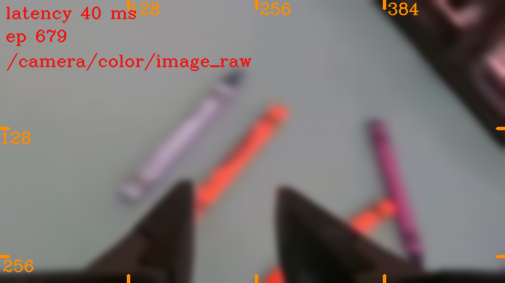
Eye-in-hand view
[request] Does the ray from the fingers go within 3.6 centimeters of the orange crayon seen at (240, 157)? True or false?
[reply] true
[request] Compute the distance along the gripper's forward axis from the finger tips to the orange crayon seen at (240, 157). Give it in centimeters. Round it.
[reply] Around 9 centimeters to go.
